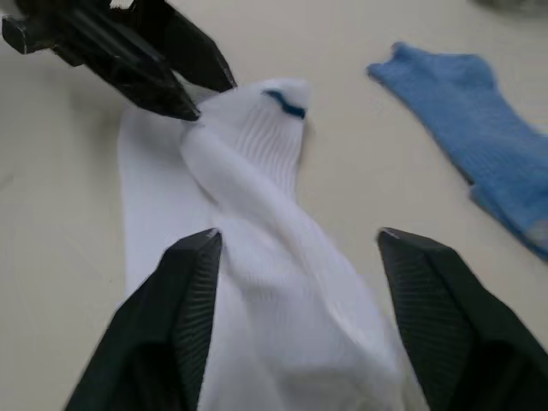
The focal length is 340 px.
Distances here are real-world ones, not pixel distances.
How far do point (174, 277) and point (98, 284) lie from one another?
0.093 m

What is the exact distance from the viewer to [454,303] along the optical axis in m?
0.064

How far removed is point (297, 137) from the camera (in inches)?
7.85

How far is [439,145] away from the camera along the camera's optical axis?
0.712 feet

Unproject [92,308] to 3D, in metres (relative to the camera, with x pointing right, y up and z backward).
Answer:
(-0.075, -0.043, -0.137)

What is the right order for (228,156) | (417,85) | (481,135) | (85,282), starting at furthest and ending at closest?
(417,85), (481,135), (228,156), (85,282)

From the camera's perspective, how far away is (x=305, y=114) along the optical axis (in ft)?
0.677

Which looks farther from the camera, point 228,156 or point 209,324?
point 228,156

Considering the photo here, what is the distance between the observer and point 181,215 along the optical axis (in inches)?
6.45

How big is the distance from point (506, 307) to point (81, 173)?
0.633 feet

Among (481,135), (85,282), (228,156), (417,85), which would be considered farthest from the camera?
(417,85)

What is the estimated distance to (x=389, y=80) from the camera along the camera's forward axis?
0.834 ft

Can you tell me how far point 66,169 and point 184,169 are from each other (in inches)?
2.54

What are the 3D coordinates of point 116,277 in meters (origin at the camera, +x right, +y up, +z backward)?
(-0.069, -0.032, -0.146)

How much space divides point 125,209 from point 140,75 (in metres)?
0.065

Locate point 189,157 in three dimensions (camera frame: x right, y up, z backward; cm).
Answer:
(-4.4, 2.5, -17.3)

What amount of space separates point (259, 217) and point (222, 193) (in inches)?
0.95

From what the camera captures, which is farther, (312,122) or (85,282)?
(312,122)

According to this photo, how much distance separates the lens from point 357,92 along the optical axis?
244 mm

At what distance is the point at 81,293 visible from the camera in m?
0.141

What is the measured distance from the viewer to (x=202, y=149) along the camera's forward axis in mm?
171

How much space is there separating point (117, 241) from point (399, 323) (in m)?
0.127

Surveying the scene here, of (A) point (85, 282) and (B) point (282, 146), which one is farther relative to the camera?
(B) point (282, 146)
